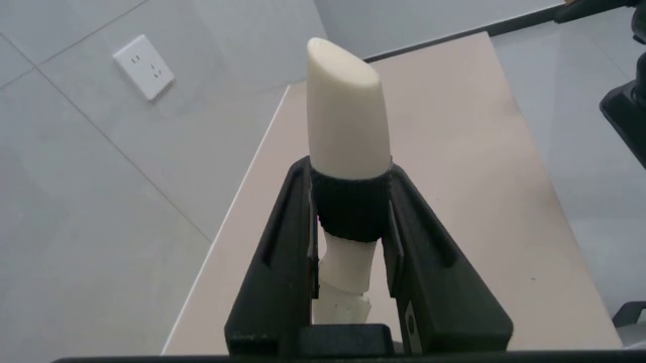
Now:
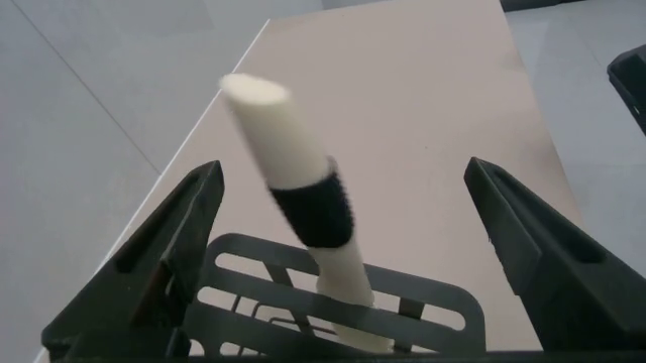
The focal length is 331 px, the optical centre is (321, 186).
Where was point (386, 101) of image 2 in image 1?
[398, 156]
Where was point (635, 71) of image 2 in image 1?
[623, 110]
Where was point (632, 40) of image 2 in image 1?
out of view
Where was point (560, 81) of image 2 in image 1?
[580, 92]
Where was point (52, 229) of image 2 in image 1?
[133, 304]
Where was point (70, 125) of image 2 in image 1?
[141, 217]
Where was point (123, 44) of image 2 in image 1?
[175, 143]
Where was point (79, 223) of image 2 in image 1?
[151, 296]
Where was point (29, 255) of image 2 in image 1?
[118, 328]
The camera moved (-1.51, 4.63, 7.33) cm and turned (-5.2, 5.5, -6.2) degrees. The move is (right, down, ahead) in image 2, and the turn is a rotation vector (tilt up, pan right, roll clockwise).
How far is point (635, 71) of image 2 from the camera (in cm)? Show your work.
In image 1: (623, 110)
Lens distortion: too large to triangulate
Depth by eye ≈ 45.8 cm
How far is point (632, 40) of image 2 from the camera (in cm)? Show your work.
In image 1: out of view, so can't triangulate
Depth by eye ≈ 193.4 cm
